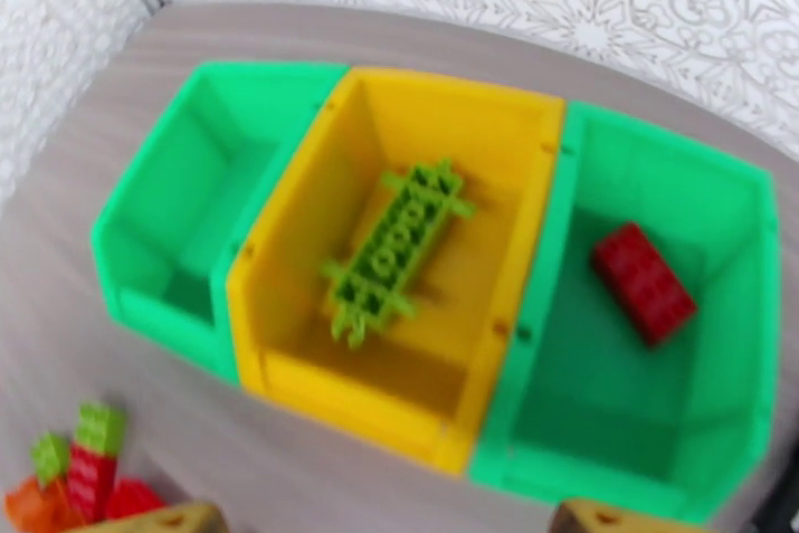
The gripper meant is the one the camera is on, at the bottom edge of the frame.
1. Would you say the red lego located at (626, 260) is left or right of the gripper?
Right.
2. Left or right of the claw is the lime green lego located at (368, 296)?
Left.
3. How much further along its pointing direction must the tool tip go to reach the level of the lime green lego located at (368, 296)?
159 mm.
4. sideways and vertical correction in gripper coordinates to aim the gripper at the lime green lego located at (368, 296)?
16 mm to the left and 26 mm down.
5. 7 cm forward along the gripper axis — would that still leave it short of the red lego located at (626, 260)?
Yes.
